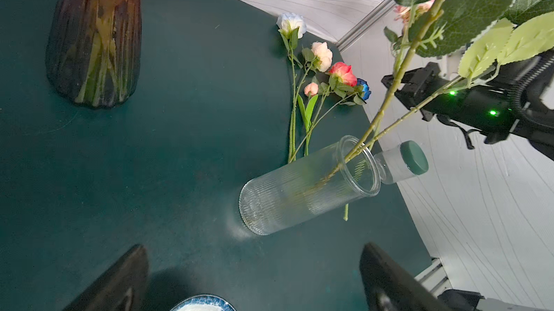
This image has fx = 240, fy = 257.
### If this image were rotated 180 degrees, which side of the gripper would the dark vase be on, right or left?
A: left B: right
B

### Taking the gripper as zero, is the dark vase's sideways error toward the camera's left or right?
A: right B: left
B

